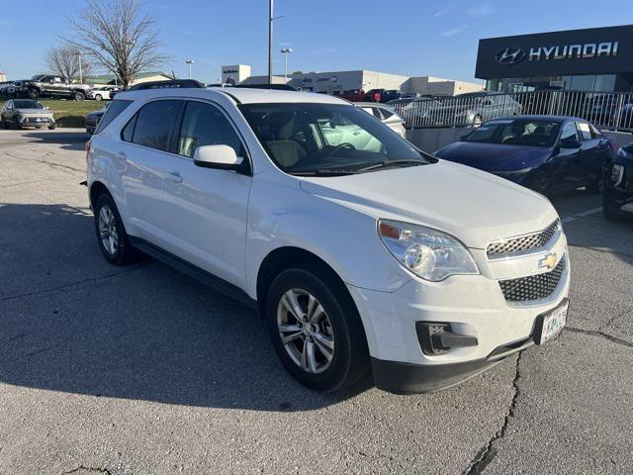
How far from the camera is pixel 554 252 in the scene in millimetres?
3043

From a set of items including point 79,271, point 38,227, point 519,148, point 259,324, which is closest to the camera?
point 259,324

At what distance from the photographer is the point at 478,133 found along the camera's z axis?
9695 mm

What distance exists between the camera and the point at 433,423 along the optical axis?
9.48ft

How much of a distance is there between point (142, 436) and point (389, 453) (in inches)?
50.8

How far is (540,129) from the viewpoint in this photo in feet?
29.7

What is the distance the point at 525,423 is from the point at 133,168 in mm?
3727

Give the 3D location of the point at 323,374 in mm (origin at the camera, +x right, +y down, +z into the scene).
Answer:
(43, 794, 3012)

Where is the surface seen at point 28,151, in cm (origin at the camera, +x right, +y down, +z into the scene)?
(-866, -257, 1561)

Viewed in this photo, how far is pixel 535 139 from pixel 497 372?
21.6ft

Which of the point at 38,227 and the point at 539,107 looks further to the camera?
the point at 539,107

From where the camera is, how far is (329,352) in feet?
9.73

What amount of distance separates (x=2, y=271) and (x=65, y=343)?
6.77ft

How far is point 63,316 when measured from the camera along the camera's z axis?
13.8 ft

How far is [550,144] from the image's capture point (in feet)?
28.4

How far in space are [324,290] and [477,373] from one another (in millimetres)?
925

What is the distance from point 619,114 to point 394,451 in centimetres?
1521

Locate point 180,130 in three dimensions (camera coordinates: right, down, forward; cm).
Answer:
(-111, -88, 425)

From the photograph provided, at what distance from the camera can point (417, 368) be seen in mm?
2615

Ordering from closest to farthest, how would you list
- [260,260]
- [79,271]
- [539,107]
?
[260,260] → [79,271] → [539,107]

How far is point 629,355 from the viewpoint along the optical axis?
3.68m

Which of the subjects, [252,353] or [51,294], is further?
[51,294]
